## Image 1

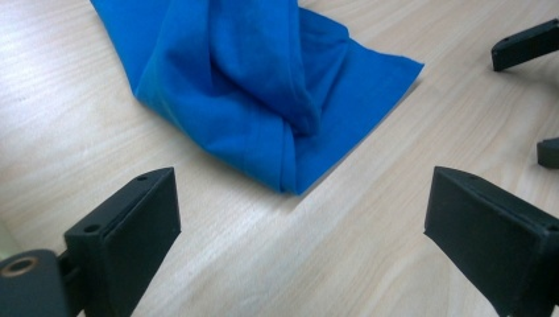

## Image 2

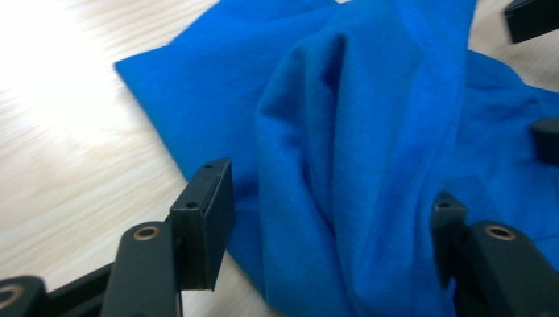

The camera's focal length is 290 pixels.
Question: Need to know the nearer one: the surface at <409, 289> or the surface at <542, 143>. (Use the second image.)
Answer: The surface at <409, 289>

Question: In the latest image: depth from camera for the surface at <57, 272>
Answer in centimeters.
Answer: Approximately 10.2 centimetres

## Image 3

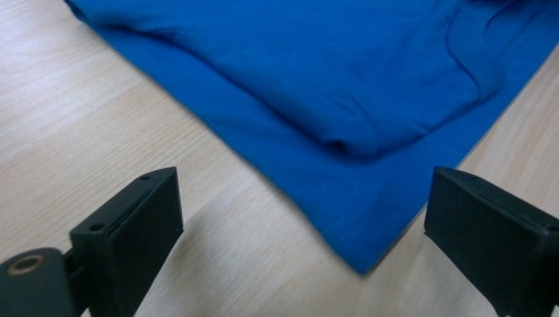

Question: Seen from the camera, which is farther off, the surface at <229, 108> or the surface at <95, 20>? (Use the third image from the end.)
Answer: The surface at <95, 20>

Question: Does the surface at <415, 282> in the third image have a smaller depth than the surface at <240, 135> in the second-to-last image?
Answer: Yep

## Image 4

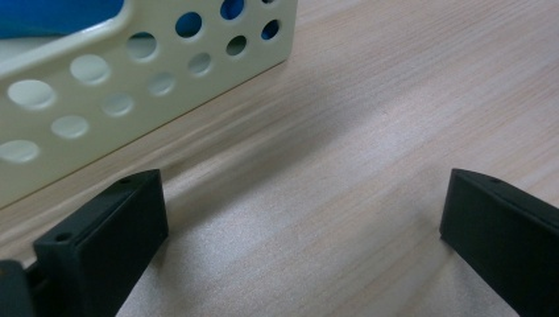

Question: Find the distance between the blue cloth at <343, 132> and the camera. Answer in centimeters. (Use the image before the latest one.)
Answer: Approximately 11.1 centimetres

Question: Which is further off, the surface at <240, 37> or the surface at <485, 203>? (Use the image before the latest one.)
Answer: The surface at <240, 37>

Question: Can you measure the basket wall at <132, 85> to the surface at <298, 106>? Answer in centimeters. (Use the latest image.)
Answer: Approximately 6.2 centimetres

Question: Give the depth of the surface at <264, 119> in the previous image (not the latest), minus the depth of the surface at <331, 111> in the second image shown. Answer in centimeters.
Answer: 3.7 centimetres

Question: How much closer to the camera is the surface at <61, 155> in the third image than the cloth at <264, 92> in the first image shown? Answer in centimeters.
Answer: 3.2 centimetres

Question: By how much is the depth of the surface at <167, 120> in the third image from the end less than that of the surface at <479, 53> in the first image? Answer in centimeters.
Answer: 11.6 centimetres

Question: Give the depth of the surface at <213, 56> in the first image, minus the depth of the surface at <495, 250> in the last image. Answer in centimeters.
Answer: 8.9 centimetres

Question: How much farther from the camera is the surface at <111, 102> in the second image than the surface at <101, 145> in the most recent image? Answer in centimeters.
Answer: 4.4 centimetres

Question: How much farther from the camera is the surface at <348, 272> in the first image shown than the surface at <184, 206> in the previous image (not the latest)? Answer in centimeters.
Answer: 2.1 centimetres

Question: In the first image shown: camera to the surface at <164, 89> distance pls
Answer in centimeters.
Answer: Approximately 13.9 centimetres

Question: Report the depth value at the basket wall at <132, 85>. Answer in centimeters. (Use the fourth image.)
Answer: Approximately 8.9 centimetres

